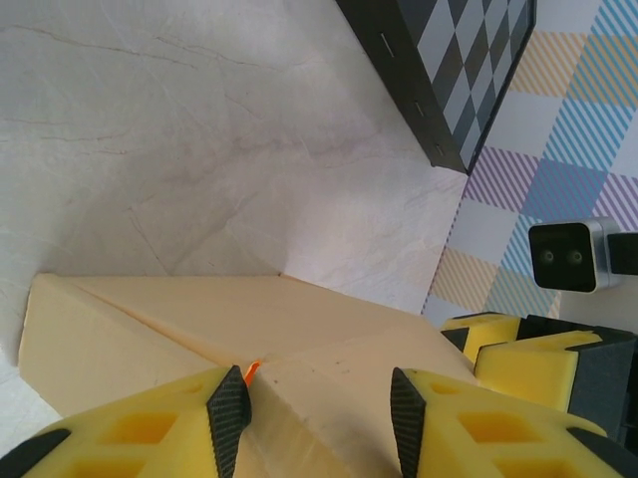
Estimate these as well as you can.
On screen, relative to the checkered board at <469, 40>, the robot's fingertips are lower.
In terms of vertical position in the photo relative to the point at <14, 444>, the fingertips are further up.
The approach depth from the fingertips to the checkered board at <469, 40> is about 26 centimeters.
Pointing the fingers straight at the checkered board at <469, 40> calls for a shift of 12 centimeters right and 8 centimeters up.
